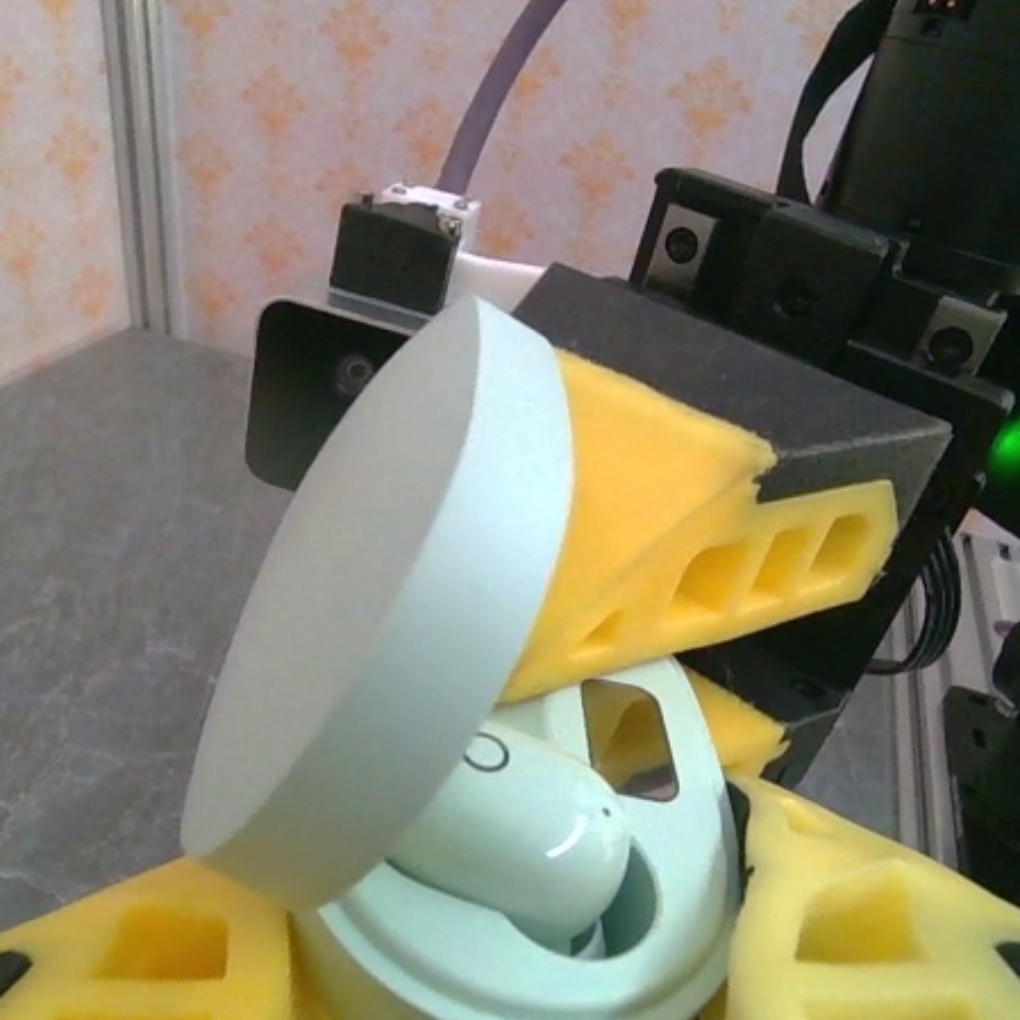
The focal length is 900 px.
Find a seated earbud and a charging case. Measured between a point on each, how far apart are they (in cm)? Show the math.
Seated earbud: pixel (521, 834), depth ≈ 6.4 cm
Charging case: pixel (389, 614), depth ≈ 5.3 cm
Gap across the image ≈ 1.9 cm
Depth gap = 6.4 - 5.3 = 1.1 cm
Total distance = √(gap across the image² + depth gap²) = √(1.9² + 1.1²) = 2.2 cm
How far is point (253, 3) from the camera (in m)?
0.719
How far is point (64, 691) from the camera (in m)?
0.467
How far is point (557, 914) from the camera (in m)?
0.064
